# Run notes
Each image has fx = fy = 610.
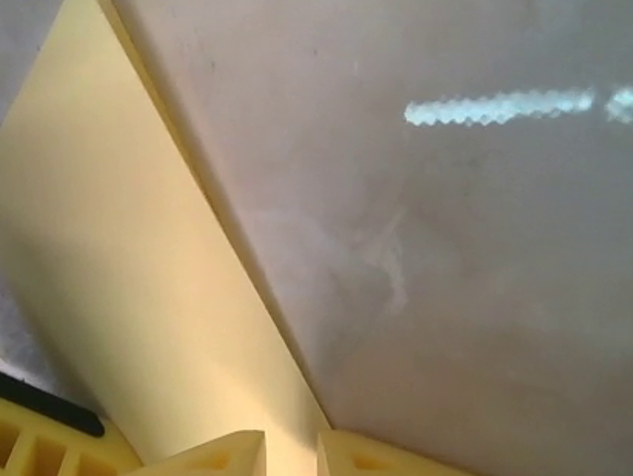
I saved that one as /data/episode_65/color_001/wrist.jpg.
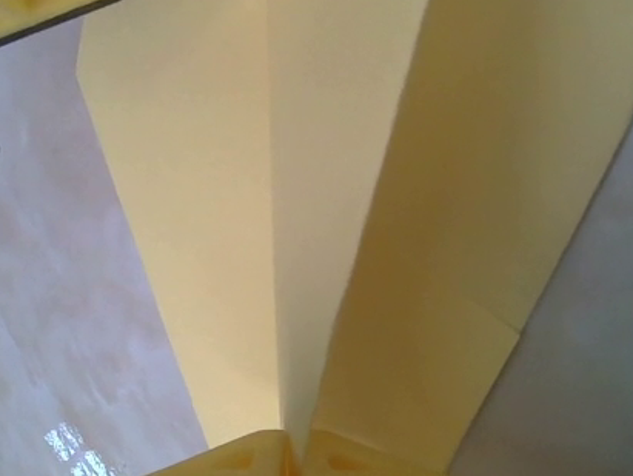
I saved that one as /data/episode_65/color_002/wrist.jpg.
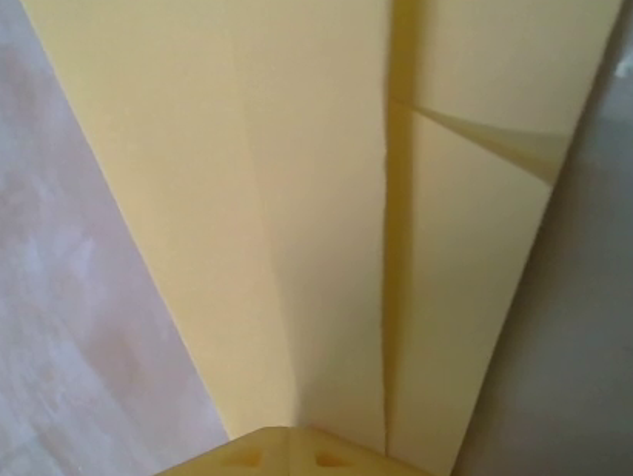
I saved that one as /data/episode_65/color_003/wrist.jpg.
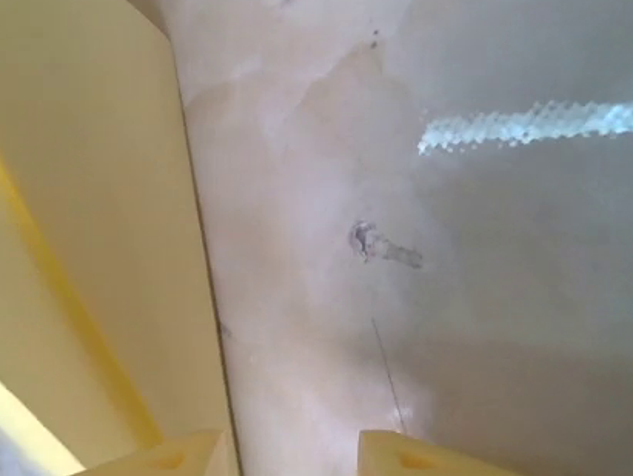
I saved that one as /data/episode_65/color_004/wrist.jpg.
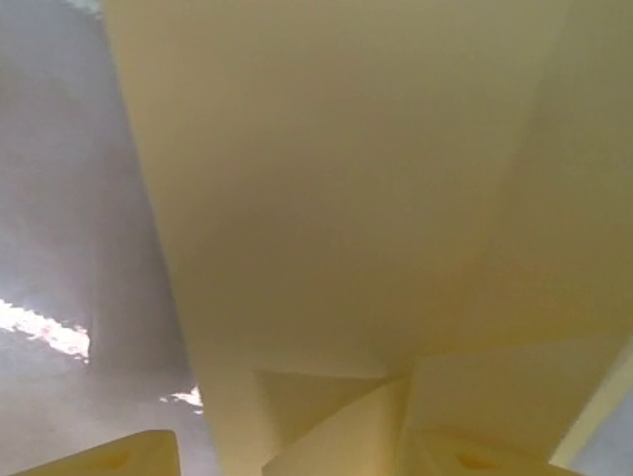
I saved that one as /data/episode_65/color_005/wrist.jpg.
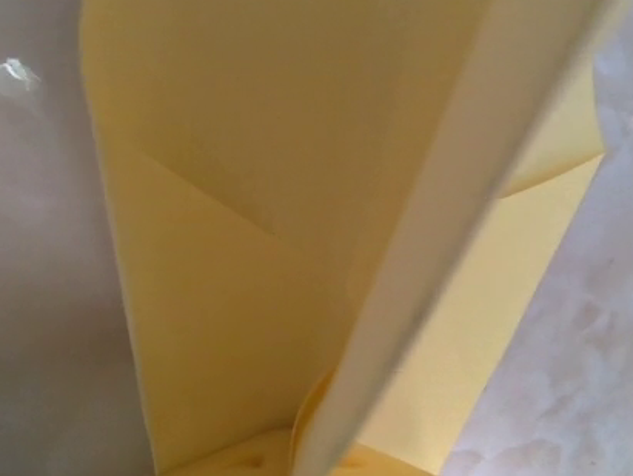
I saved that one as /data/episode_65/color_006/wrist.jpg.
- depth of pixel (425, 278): 10.1 cm
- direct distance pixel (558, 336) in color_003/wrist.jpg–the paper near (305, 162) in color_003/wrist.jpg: 3.7 cm
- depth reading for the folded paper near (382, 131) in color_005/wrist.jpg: 10.1 cm
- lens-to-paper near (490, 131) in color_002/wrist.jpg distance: 8.4 cm
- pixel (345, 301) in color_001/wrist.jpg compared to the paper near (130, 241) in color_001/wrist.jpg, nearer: Pixel (345, 301) in color_001/wrist.jpg
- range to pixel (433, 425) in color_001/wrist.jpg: 8.0 cm
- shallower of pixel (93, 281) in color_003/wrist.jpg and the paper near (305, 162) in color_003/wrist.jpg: The paper near (305, 162) in color_003/wrist.jpg
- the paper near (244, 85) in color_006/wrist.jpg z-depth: 6.9 cm
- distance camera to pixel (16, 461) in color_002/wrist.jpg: 18.7 cm
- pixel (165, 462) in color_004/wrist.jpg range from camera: 7.9 cm
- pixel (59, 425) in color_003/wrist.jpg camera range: 16.8 cm
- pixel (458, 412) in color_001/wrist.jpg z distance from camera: 7.7 cm
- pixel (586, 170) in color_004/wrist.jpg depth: 7.4 cm
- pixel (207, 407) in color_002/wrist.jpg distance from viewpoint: 12.7 cm
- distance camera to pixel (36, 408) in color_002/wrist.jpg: 17.3 cm
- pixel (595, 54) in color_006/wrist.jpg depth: 10.3 cm
